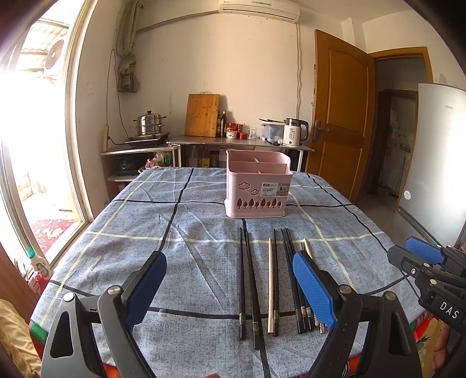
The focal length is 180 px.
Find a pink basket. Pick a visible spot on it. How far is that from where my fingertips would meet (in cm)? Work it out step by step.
Where the fingertips would meet: pixel (230, 250), depth ≈ 13.1 cm
Pink basket: pixel (257, 185), depth ≈ 39.0 cm
Ahead = object depth − fingertip depth = 39.0 − 13.1 = 25.9 cm
Right of the fingertips ≈ 5.9 cm
Down from the fingertips ≈ -7.3 cm
Total distance = √(ahead² + right² + down²) = √(25.9² + 5.9² + (-7.3)²) = 27.5 cm
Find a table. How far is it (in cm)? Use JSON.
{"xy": [116, 232], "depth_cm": 32.9}
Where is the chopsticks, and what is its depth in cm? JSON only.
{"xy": [275, 284], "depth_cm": 24.9}
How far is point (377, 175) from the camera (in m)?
2.468
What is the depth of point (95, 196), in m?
1.243
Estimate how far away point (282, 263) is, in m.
0.293
